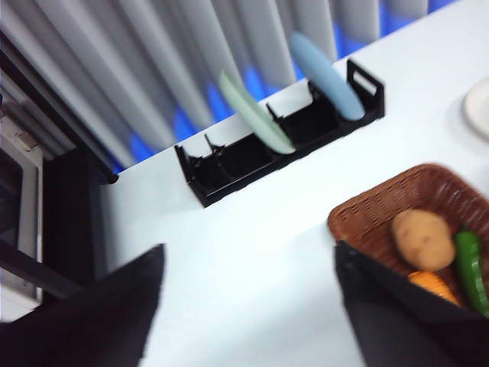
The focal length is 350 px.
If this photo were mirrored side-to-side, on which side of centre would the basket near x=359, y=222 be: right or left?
left
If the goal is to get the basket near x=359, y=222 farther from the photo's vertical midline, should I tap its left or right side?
left
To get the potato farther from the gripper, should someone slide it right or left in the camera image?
right
